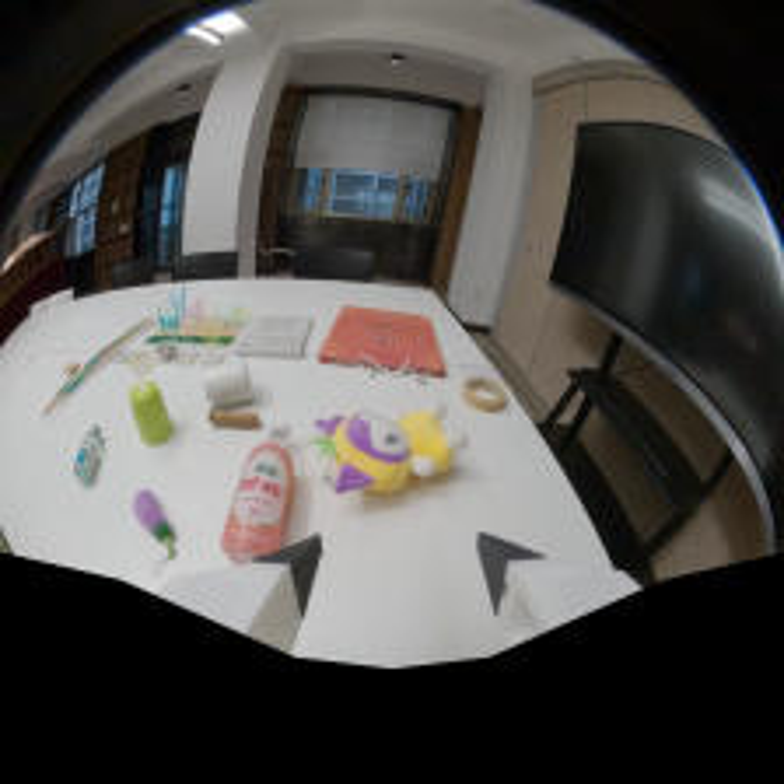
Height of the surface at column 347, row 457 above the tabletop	6.1 centimetres
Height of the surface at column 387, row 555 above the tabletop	0.0 centimetres
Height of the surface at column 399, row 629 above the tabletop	0.0 centimetres
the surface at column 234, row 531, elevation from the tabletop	6.0 centimetres
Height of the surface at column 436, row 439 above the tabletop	7.1 centimetres
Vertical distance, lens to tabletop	34.2 centimetres
